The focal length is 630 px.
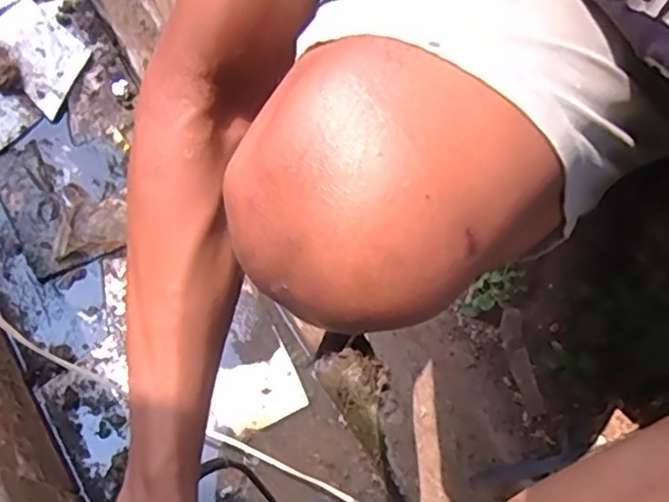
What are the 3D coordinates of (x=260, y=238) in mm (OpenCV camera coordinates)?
(-29, -4, 245)

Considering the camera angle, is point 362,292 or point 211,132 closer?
point 362,292

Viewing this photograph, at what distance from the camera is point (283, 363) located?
3.015 feet

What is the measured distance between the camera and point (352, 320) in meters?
0.235

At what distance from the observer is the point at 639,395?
1.974ft

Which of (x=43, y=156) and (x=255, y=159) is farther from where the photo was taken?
(x=43, y=156)

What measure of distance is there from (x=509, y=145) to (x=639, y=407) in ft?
1.513

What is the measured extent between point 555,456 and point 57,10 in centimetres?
106.3

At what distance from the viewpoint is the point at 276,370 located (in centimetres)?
91.2

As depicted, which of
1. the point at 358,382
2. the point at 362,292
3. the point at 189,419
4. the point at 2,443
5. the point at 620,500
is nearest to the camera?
the point at 362,292

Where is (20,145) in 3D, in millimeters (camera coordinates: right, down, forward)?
(-512, -168, 1013)

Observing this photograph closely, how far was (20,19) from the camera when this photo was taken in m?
1.101

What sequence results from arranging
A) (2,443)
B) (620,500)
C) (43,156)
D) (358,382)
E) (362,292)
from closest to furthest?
1. (362,292)
2. (620,500)
3. (2,443)
4. (358,382)
5. (43,156)

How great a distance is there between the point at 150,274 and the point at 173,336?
0.122ft

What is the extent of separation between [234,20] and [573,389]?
18.77 inches

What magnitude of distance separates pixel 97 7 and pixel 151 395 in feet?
3.260

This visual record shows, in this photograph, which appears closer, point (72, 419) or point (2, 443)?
point (2, 443)

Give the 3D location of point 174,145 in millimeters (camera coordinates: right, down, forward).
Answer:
(-87, -56, 343)

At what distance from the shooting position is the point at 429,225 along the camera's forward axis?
0.727 ft

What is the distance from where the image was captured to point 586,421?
60.4 cm

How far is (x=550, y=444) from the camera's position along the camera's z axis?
590 mm

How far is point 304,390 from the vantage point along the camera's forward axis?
912mm

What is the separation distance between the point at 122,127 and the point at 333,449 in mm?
620
